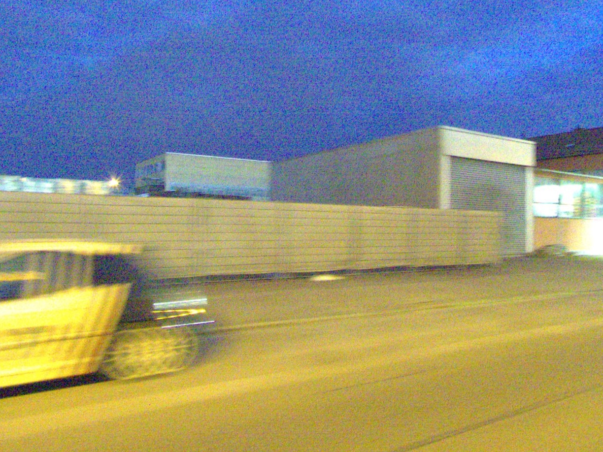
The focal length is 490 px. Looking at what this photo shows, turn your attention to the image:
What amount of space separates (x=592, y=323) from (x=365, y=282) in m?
5.98

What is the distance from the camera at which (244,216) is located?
1266 centimetres

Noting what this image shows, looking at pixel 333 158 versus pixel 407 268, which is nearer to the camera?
pixel 407 268

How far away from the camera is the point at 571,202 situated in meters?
28.8

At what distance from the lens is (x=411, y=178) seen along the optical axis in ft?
74.7

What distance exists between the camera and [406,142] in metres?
23.1

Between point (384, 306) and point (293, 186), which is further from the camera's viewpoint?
point (293, 186)

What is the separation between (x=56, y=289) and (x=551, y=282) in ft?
46.2

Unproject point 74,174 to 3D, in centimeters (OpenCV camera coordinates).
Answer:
(-2379, -518, 4969)

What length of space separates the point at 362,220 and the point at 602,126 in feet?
142

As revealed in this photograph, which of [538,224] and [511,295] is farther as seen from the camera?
[538,224]

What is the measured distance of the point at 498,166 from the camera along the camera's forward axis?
78.3 ft

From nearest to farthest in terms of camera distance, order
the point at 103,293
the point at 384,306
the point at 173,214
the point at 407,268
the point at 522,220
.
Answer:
the point at 103,293, the point at 384,306, the point at 173,214, the point at 407,268, the point at 522,220

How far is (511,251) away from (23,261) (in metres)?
23.6

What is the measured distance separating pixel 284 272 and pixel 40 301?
9255mm

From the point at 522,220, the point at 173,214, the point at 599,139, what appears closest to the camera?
the point at 173,214

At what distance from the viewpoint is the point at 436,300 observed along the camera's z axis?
10738mm

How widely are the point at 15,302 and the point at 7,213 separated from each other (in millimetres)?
6440

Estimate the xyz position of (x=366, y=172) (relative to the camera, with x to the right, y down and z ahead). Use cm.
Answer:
(338, -266, 2539)

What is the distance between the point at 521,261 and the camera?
70.3 ft

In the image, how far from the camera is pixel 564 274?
17.0 meters

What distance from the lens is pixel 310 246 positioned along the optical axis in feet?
45.5

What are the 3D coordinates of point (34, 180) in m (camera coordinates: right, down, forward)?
(-27.07, -4.42, 47.90)
